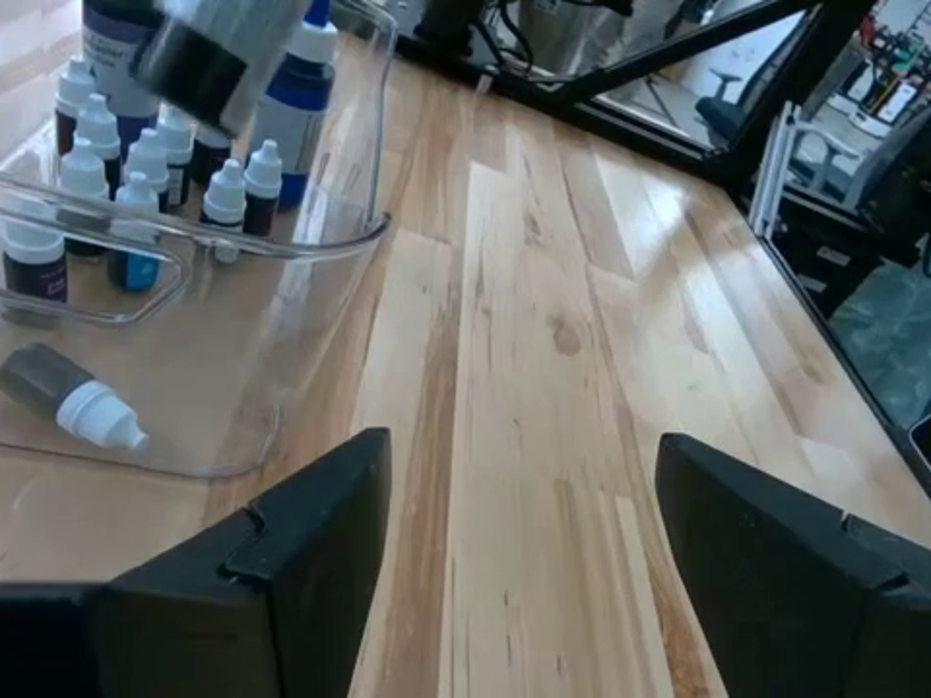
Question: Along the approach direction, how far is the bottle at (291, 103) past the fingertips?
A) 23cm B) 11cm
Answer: A

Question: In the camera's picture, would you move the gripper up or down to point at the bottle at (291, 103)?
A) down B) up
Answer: B

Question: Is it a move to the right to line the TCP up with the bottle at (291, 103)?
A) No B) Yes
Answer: A

